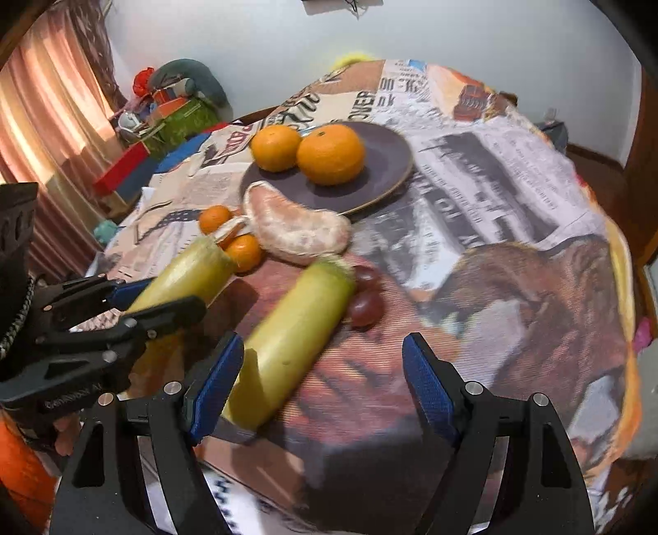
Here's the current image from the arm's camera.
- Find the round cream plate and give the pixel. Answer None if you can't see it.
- None
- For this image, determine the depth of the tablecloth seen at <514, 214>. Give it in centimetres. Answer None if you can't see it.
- around 17.7 cm
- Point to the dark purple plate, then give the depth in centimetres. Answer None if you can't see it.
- <385, 173>, 23.0 cm
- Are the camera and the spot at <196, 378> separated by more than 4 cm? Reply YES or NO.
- YES
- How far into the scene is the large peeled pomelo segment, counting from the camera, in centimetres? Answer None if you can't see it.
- around 18.8 cm
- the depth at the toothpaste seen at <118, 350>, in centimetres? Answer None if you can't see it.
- None
